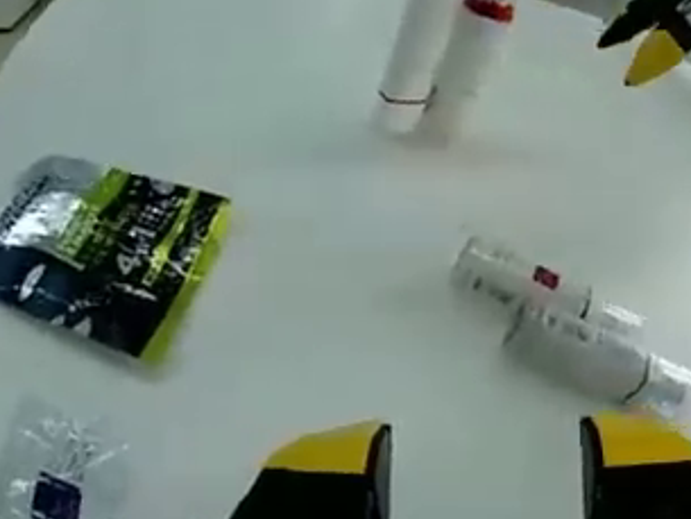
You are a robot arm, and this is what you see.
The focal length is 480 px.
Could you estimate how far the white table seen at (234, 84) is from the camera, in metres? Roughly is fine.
0.40 meters

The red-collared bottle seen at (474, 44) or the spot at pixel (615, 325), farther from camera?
the red-collared bottle seen at (474, 44)

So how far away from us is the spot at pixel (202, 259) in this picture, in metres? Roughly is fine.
0.26 meters

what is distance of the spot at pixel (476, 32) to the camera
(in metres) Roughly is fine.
0.33 meters

